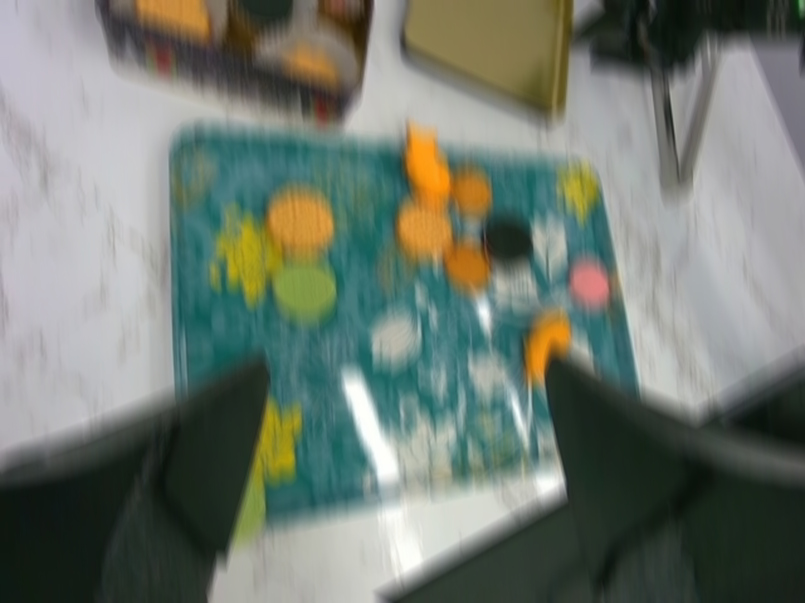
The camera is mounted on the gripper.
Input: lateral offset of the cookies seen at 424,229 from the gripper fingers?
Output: The left/right displacement of the cookies seen at 424,229 relative to the tool tip is 0.014 m right.
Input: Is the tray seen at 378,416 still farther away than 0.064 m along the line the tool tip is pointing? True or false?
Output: True.
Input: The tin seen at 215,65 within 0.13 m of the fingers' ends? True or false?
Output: False.
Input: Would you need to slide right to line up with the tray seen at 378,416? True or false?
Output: False.
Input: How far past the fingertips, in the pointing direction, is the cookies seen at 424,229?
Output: In the pointing direction, the distance still to close between the jaws and the cookies seen at 424,229 is 0.211 m.
